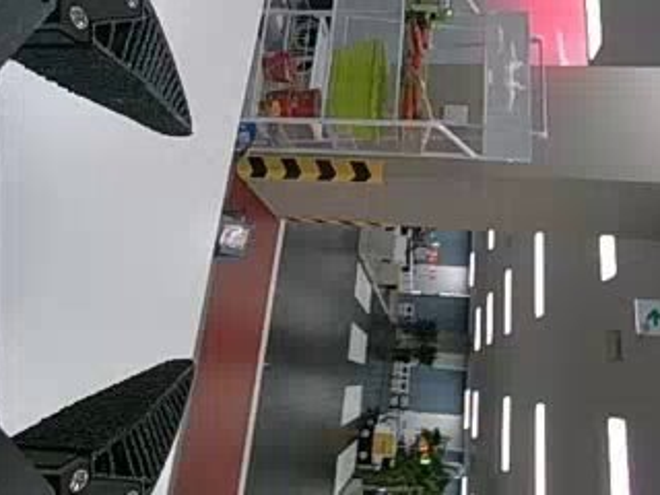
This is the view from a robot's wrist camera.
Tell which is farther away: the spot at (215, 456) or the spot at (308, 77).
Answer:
The spot at (215, 456).
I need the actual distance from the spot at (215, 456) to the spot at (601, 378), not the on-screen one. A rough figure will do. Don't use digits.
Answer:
Three hundred forty centimetres.
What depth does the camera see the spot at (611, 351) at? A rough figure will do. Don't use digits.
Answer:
Three hundred sixty-four centimetres.
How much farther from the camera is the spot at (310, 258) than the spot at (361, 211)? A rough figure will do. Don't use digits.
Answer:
One hundred thirty-six centimetres.
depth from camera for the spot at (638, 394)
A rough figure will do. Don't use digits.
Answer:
Three hundred nineteen centimetres.
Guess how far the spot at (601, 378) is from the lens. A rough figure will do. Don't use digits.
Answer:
Three hundred eighty-nine centimetres.
